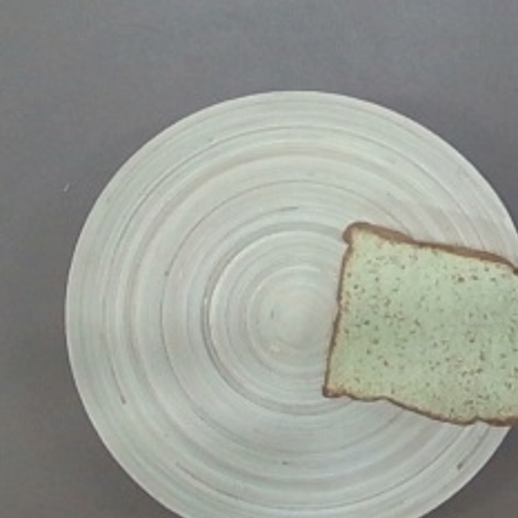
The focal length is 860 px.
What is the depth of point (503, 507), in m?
0.605
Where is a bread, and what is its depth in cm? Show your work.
Pixel: (445, 330)
Opposite edges: (425, 414), (461, 247)
Size in the image = √((461 − 425)² + (414 − 247)²) = 171 px
True size ≈ 10.9 cm
Depth = focal length × true size ÷ size in the image = 860 × 10.9 ÷ 171 = 54.8 cm
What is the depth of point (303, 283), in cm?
57.1
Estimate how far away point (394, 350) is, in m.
0.548
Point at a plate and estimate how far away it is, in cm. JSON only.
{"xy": [203, 285], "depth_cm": 56.9}
